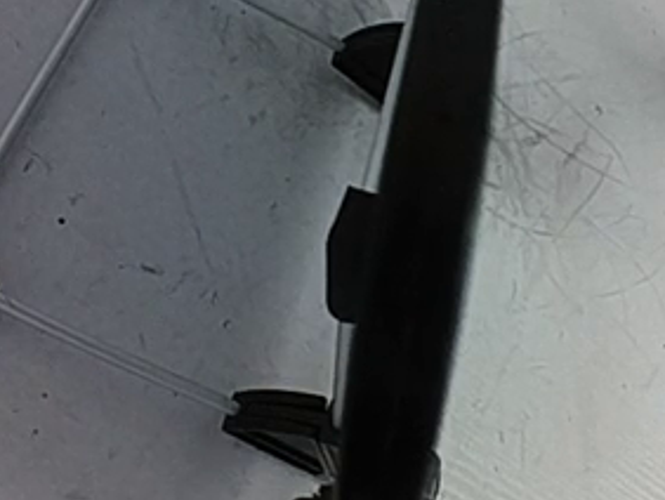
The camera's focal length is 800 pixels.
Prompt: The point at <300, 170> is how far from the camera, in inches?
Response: 11.7 inches

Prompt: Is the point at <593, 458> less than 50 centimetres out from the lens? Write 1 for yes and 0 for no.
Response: 1

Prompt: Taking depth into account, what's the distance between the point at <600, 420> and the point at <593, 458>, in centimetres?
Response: 2.0 centimetres

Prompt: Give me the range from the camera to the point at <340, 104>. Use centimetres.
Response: 32.0 centimetres

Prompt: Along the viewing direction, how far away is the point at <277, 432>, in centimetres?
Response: 24.5 centimetres

